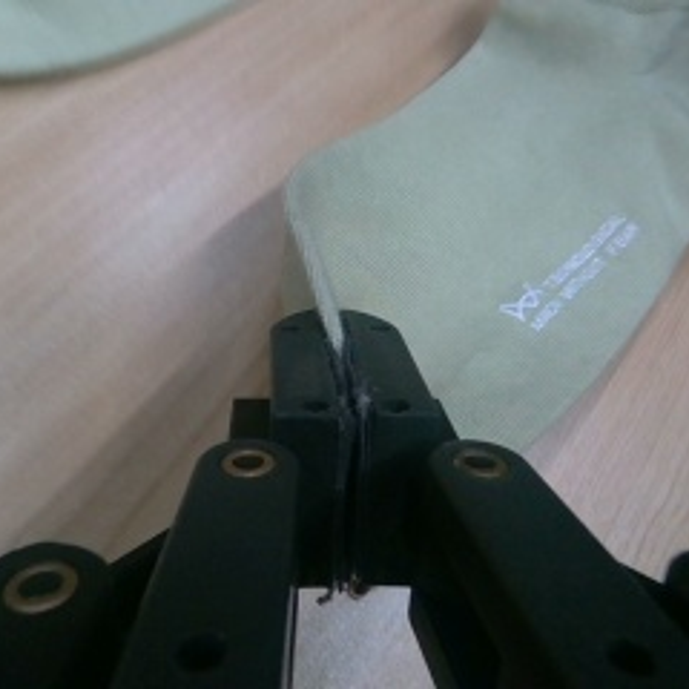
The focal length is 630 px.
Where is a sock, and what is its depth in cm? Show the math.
Location: (500, 216)
Edge pixels: (436, 84), (656, 291)
Span in the image = sqrt((656 - 436)^2 + (291 - 84)^2) = 302 px
True span ≈ 7.9 cm
Distance from the camera = focal length * true span / span in the image = 630 * 7.9 / 302 = 16.5 cm
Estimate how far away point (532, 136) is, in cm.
16.8
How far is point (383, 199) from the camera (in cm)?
15.0
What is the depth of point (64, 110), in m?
0.15
